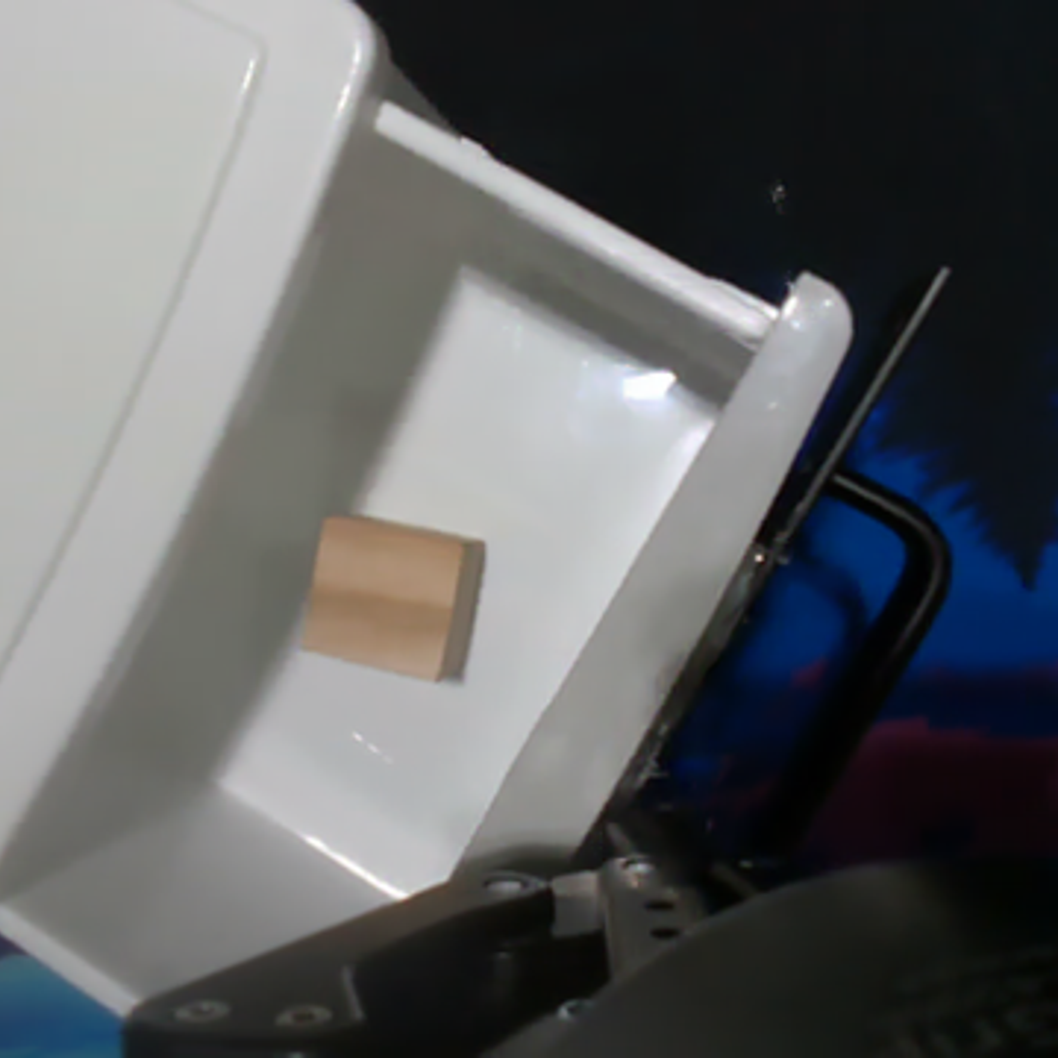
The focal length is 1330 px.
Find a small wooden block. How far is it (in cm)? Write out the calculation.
Pixel: (398, 571)
Edges: (312, 581), (470, 613)
Span in the image = √((470 - 312)² + (613 - 581)²) = 161 px
True span ≈ 3.4 cm
Depth = focal length × true span / span in the image = 1330 × 3.4 / 161 = 28.1 cm
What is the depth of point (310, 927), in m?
0.286
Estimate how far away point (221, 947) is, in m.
0.262
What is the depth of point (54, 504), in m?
0.218
